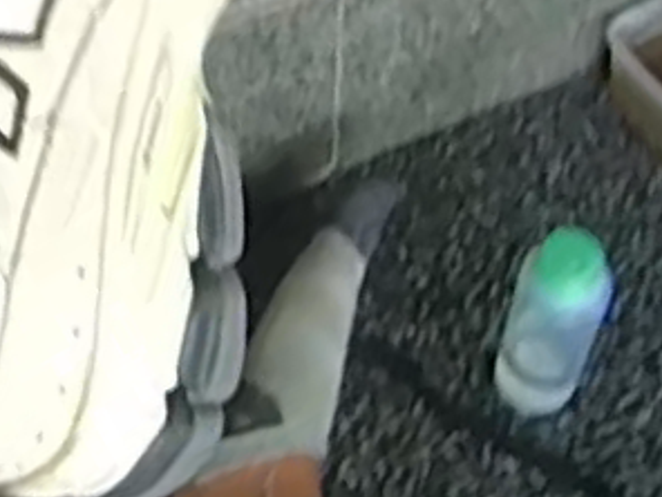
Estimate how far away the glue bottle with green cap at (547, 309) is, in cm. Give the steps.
Endpoints: (586, 229), (517, 412)
True span ≈ 9.7 cm
Span in pixels = sqrt((586 - 517)^2 + (412 - 229)^2) = 196 px
Focal length ≈ 1280 px
Depth = focal length * true span / span in pixels = 1280 * 9.7 / 196 = 63.3 cm
